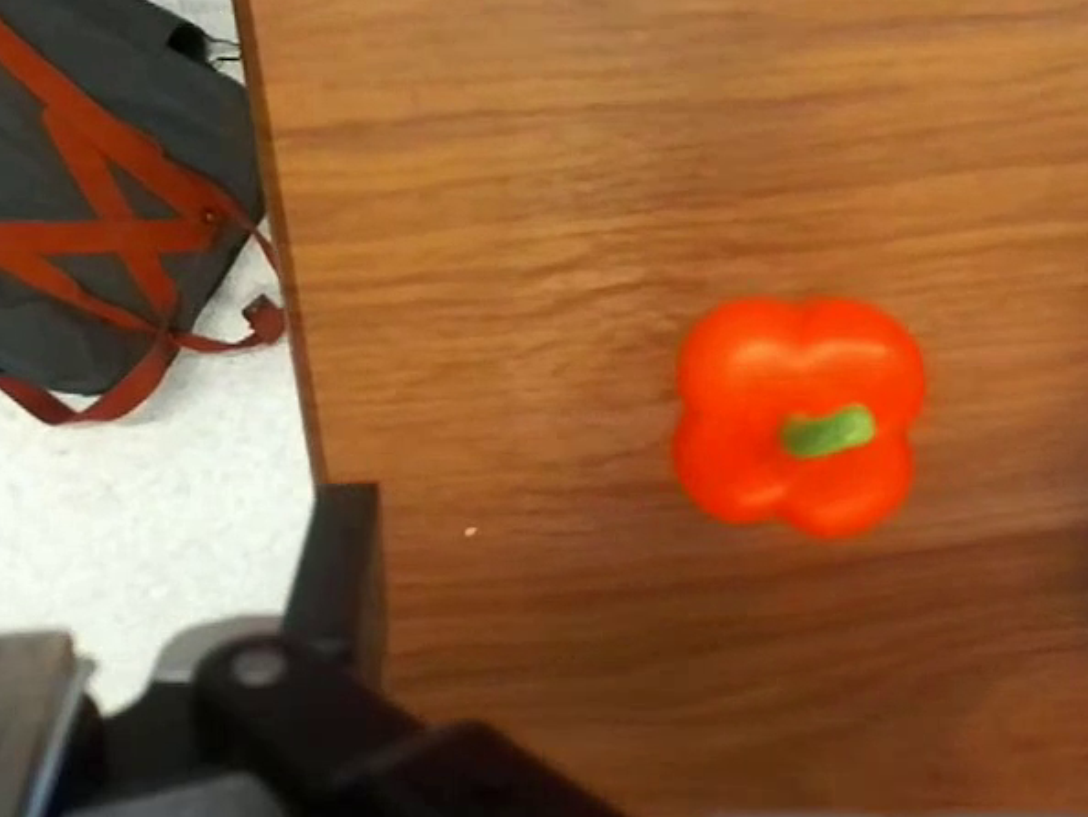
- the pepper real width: 4.3 cm
